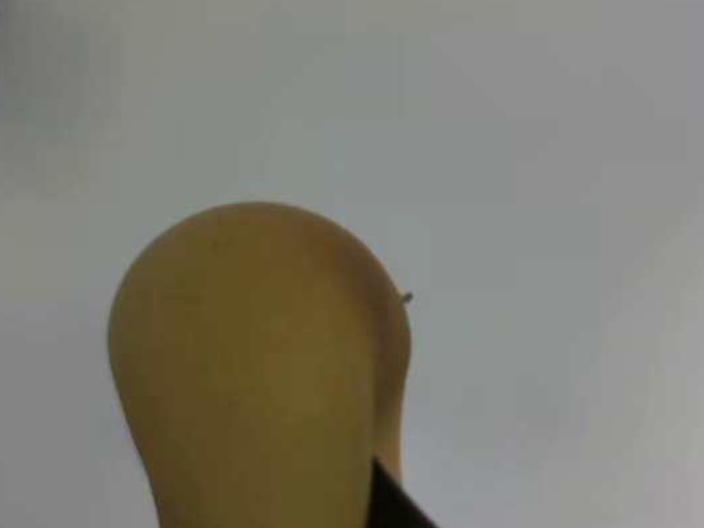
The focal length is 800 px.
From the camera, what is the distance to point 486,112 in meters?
0.342

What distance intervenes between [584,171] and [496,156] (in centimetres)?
4.1

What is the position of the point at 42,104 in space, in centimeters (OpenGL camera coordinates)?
(-11.7, 6.0, -30.6)

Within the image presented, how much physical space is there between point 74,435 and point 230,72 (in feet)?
0.503

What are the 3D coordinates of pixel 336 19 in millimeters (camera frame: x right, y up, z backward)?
(-6, 99, -329)

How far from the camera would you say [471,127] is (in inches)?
13.42

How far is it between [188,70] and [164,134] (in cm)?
2.7

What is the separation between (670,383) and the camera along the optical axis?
14.11 inches

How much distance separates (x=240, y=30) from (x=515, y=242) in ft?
0.471

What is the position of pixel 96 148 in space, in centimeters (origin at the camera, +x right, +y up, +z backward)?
(-9.8, 4.4, -31.0)

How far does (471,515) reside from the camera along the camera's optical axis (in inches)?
13.32

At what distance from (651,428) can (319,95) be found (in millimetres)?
204

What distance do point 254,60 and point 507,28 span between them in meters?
0.109

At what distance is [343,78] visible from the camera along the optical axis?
1.082 ft

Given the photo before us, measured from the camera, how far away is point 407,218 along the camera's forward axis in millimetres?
335

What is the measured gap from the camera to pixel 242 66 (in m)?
0.321

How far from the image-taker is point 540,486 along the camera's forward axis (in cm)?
34.5

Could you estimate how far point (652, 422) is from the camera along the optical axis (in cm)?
35.6
